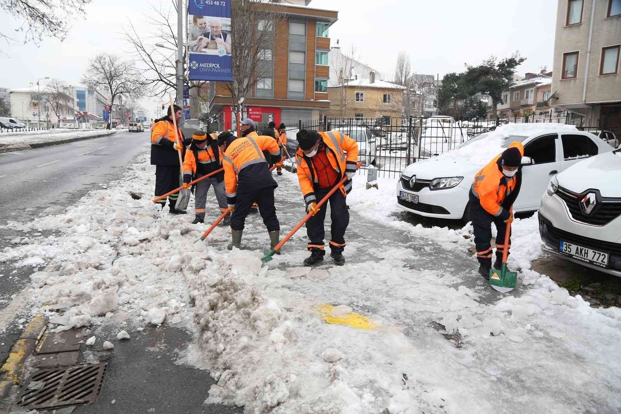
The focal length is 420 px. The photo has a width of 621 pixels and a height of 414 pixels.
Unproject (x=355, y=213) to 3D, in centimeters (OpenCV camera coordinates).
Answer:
(89, 13, 828)

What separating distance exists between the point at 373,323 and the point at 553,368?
130 cm

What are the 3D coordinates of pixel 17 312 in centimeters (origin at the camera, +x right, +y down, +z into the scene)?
(-244, 88, 352)

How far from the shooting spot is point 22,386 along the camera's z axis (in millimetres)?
2656

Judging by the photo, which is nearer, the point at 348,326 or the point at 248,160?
the point at 348,326

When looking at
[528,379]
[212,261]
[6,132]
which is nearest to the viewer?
[528,379]

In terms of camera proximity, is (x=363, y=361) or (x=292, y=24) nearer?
(x=363, y=361)

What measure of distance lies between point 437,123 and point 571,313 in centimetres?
1160

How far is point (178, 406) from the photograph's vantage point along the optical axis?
2.49 m

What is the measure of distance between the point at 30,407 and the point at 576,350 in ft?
12.1

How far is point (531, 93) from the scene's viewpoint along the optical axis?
44969 millimetres

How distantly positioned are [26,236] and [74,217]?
33.7 inches

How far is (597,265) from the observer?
393 centimetres

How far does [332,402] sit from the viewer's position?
241 centimetres

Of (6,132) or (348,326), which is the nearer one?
(348,326)

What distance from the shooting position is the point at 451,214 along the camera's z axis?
679 cm

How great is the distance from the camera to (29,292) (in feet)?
12.7

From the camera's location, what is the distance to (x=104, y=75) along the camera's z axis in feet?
199

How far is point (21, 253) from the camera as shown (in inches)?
195

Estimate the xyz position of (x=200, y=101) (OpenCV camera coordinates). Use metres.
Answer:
(-11.63, -11.24, 44.78)

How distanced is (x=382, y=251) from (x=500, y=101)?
127 feet

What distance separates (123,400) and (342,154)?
3.37m

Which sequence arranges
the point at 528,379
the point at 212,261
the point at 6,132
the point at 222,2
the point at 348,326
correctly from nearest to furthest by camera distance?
1. the point at 528,379
2. the point at 348,326
3. the point at 212,261
4. the point at 222,2
5. the point at 6,132
